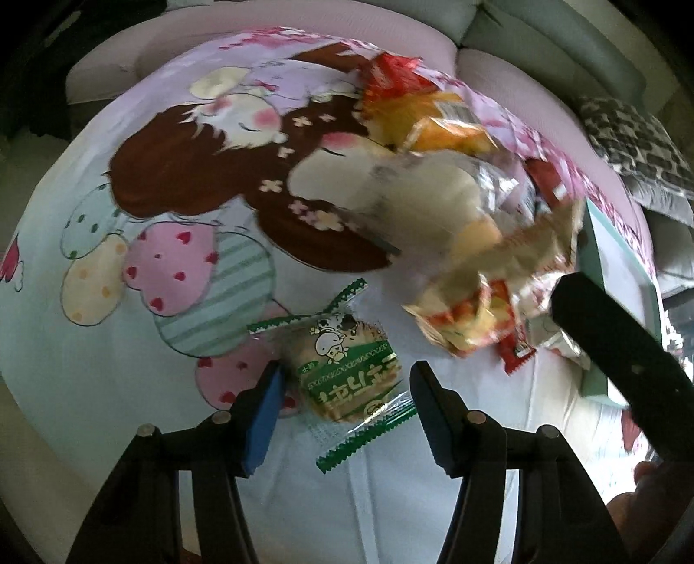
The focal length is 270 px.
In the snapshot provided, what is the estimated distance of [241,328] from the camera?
125 mm

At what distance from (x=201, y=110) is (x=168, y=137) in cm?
3.9

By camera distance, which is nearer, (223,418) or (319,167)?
(223,418)

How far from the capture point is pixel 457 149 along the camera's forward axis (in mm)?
182

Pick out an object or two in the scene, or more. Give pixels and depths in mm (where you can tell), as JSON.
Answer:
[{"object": "clear green-trimmed cookie packet", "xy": [347, 369]}, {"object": "cartoon-print cloth", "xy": [182, 217], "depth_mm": 133}]

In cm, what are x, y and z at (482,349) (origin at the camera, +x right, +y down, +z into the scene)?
(8.5, 3.1, 14.8)

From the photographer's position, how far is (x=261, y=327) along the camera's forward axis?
0.125 m

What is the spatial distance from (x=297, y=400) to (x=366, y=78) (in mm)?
256

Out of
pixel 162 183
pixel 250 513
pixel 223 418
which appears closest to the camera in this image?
pixel 223 418

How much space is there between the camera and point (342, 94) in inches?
7.45

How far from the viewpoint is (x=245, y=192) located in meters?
0.147

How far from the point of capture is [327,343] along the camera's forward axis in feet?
0.372

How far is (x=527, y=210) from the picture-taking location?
0.163 meters

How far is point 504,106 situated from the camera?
309mm

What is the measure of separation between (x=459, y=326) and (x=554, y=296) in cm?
4.7

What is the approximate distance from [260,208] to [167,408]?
0.404ft

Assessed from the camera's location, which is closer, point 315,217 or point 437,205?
point 437,205

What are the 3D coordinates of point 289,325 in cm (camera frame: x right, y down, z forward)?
(-2.7, 1.3, 12.6)
